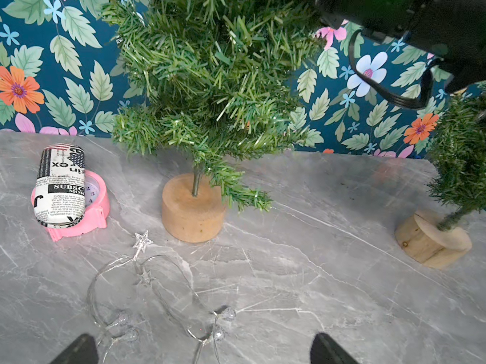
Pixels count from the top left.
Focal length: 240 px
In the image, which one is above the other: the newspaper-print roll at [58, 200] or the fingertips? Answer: The newspaper-print roll at [58, 200].
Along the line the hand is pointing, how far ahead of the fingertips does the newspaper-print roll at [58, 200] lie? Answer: 23 centimetres.
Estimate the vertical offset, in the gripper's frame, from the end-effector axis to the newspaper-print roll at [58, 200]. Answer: 5 centimetres down.
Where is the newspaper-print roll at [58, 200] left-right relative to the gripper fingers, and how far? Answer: 20 centimetres left.
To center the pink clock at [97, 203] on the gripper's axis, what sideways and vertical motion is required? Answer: 17 centimetres left, 7 centimetres down.
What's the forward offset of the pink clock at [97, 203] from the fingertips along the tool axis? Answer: 27 centimetres.
